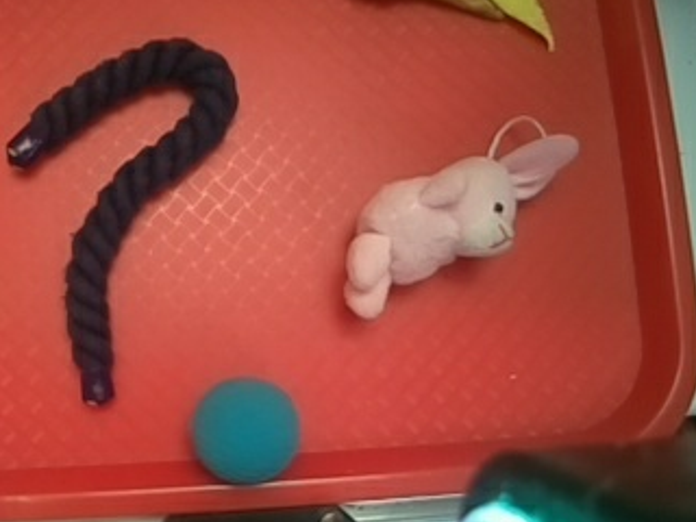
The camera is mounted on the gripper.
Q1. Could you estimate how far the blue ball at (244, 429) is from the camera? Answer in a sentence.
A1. I'd estimate 260 millimeters.

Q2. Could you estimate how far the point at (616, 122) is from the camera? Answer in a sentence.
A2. I'd estimate 334 millimeters.

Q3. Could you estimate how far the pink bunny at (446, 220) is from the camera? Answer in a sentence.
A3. I'd estimate 274 millimeters.

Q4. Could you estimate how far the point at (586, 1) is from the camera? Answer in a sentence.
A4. I'd estimate 341 millimeters.

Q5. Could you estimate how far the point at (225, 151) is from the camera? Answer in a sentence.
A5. I'd estimate 298 millimeters.

